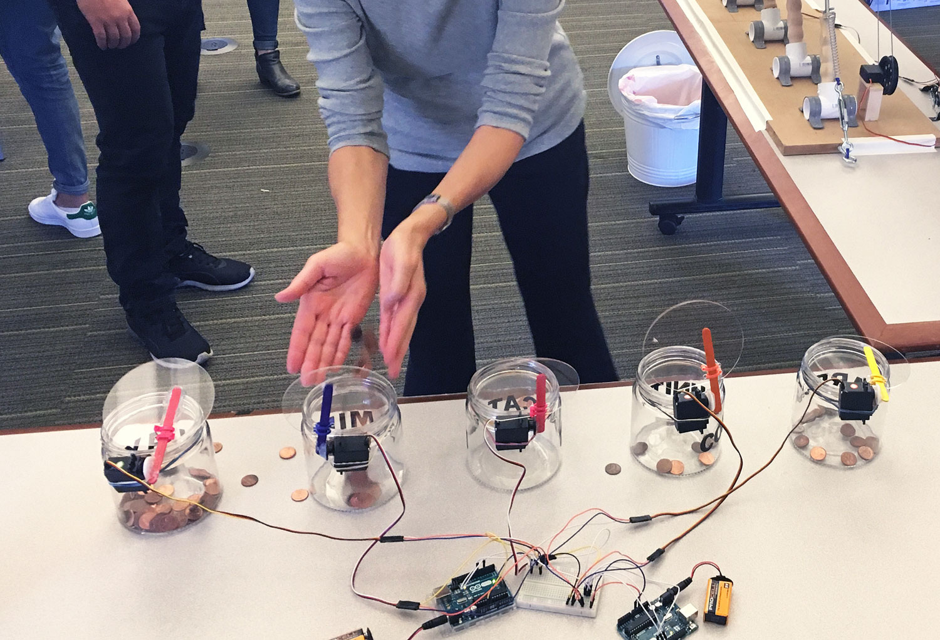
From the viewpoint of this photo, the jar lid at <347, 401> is 1.4 metres away.
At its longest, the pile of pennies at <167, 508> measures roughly 0.1 metres.
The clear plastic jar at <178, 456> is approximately 0.1 metres in width.
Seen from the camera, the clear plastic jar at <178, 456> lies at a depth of 1.4 metres.
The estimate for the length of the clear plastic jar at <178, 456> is 0.2 metres.
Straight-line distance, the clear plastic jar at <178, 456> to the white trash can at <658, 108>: 1.7 metres.
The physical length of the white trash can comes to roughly 0.3 metres.
